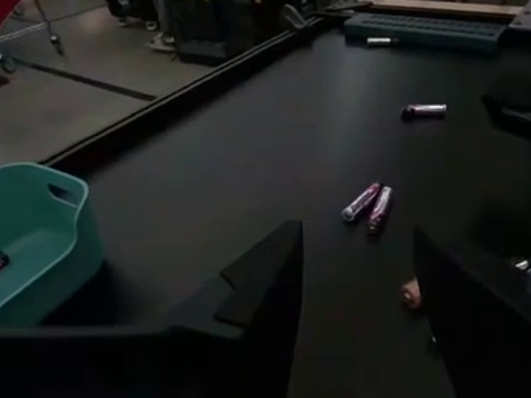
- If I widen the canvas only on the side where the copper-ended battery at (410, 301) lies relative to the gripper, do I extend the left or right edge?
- right
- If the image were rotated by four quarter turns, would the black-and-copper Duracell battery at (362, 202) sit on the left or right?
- right
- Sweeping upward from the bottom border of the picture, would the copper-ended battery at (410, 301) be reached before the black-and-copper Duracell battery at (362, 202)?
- yes
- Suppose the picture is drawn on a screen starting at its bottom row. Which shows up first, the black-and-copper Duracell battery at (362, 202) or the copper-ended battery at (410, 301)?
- the copper-ended battery
